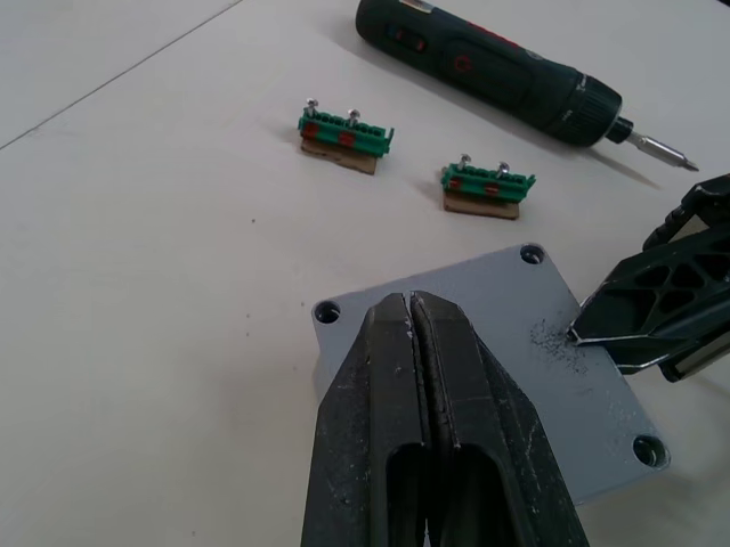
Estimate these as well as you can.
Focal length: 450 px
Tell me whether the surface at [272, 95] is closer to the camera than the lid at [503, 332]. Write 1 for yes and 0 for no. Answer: 0
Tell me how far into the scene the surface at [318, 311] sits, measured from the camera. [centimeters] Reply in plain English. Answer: From where the picture was taken, the surface at [318, 311] is about 13.4 centimeters away.
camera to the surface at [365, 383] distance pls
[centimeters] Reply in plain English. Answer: Along the camera's viewing axis, the surface at [365, 383] is 6.8 centimeters out.
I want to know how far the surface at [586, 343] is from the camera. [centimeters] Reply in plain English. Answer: The surface at [586, 343] appears at a camera distance of 12.2 centimeters.
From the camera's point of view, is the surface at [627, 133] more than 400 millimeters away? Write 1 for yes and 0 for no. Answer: 0
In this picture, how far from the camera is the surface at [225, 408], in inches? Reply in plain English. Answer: The distance from the camera to the surface at [225, 408] is 6.5 inches.
